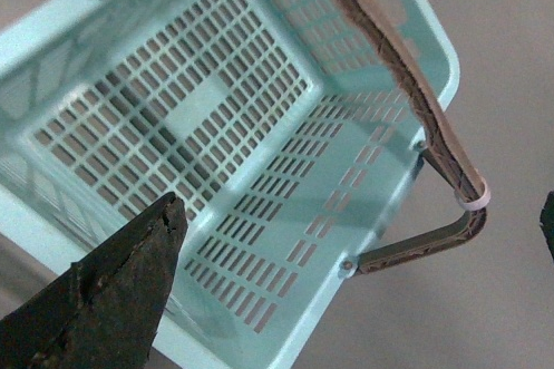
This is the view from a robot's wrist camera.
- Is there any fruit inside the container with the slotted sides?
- No, it's empty
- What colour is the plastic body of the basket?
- Pale blue-green
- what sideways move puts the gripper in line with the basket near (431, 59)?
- right by 11.6 cm
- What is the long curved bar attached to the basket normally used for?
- Carrying the basket
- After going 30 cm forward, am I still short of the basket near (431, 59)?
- yes
